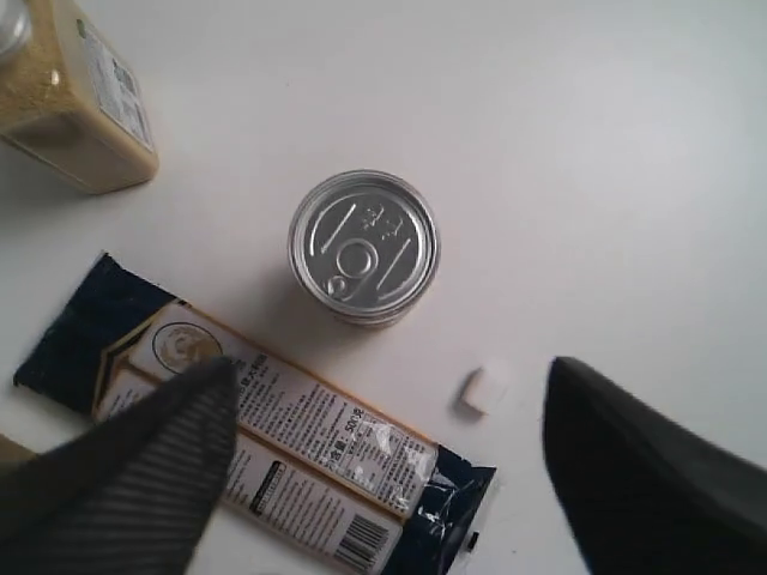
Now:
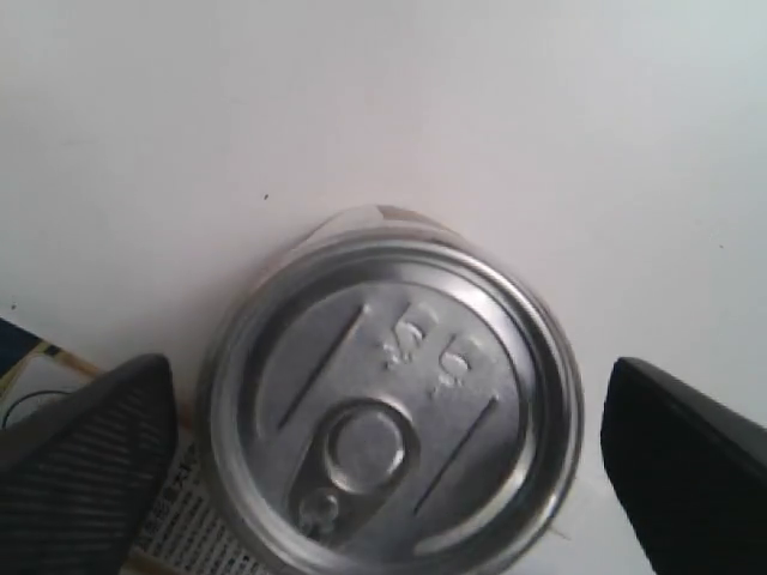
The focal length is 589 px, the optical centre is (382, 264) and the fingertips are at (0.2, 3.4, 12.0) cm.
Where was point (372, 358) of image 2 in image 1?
[358, 224]
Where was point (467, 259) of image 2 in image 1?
[397, 184]
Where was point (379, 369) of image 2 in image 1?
[361, 228]
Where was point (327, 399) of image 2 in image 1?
[340, 240]
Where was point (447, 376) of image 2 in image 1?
[389, 232]
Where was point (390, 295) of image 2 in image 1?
[365, 199]
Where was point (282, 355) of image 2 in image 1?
[322, 222]
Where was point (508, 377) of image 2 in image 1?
[413, 232]
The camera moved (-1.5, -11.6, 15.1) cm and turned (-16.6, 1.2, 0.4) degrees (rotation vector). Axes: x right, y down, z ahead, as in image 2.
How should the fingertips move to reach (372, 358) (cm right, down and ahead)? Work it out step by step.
Match in image 1: (358, 224)
Lens distortion: small
Corrected for the turn = (358, 224) rotated by (16.6, -1.2, -0.4) degrees = (343, 44)
Parallax in y = 44 − 358 = -314 px
Pixels from centre = 44 − 264 = -220 px
Depth = (focal length × move down − pixels from centre × move ahead) ÷ parallax = (589 × (-11.6) − (-220) × 15.1) ÷ (-314) = (-6832.4 − (-3322)) ÷ (-314) = -3510.4 ÷ (-314) = 11.2 cm
Right of the camera = (x − centre x) × depth ÷ focal length = (372 − 382) × 11.2 ÷ 589 = -0.2 cm
Down from the camera = (y − centre y) × depth ÷ focal length = (358 − 264) × 11.2 ÷ 589 = 1.8 cm
From the fingertips = (right, down, depth) − fingertips = (-0.2, 1.8, 11.2) − (0.2, 3.4, 12.0) = (-0.4, -1.6, -0.8) cm
Between the fingers? maybe
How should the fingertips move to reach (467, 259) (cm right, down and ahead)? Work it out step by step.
Match in image 1: (397, 184)
Lens distortion: small
Corrected for the turn = (397, 184) rotated by (16.6, -1.2, -0.4) degrees = (384, -2)
Parallax in y = -2 − 259 = -261 px
Pixels from centre = -2 − 264 = -266 px
Depth = (focal length × move down − pixels from centre × move ahead) ÷ parallax = (589 × (-11.6) − (-266) × 15.1) ÷ (-261) = (-6832.4 − (-4016.6)) ÷ (-261) = -2815.8 ÷ (-261) = 10.8 cm
Right of the camera = (x − centre x) × depth ÷ focal length = (467 − 382) × 10.8 ÷ 589 = 1.6 cm
Down from the camera = (y − centre y) × depth ÷ focal length = (259 − 264) × 10.8 ÷ 589 = -0.1 cm
From the fingertips = (right, down, depth) − fingertips = (1.6, -0.1, 10.8) − (0.2, 3.4, 12.0) = (1.4, -3.5, -1.2) cm
Between the fingers? no
